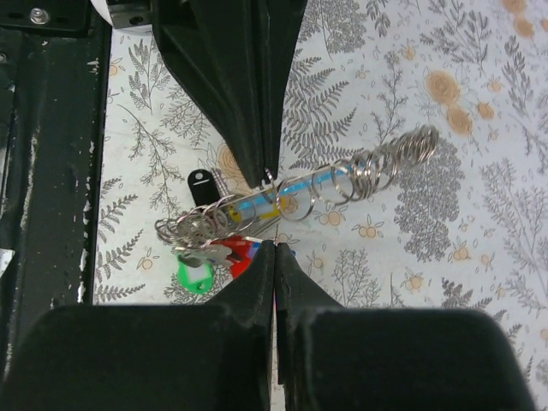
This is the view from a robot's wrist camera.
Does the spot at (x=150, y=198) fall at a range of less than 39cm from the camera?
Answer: yes
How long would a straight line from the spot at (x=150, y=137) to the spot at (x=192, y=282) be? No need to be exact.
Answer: I get 13cm.
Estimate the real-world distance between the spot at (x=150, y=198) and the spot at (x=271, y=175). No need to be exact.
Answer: That's roughly 15cm.
